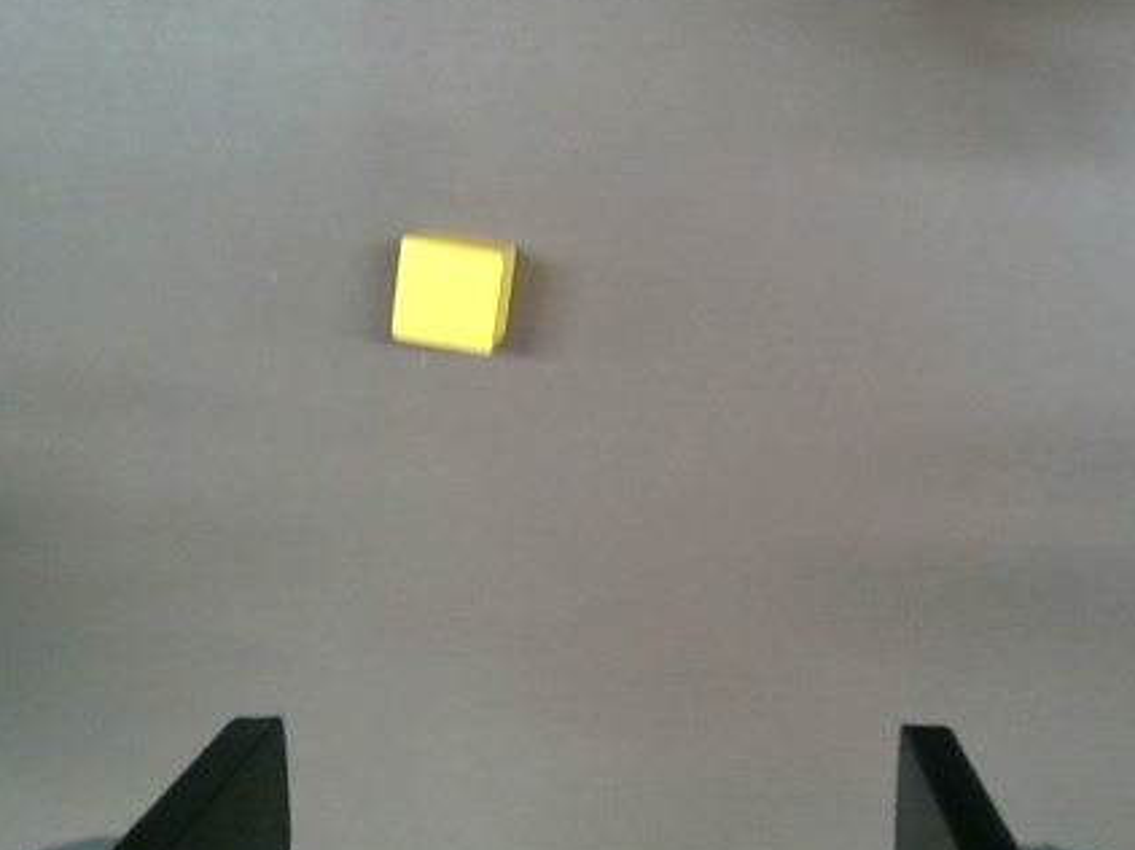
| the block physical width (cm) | 5.6 |
